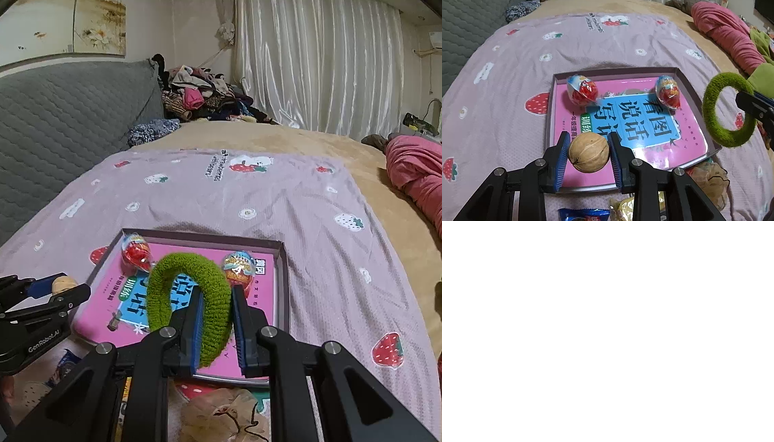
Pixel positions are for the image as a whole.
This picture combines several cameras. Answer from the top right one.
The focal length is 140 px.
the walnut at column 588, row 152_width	3 cm
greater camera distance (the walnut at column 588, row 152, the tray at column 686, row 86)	the tray
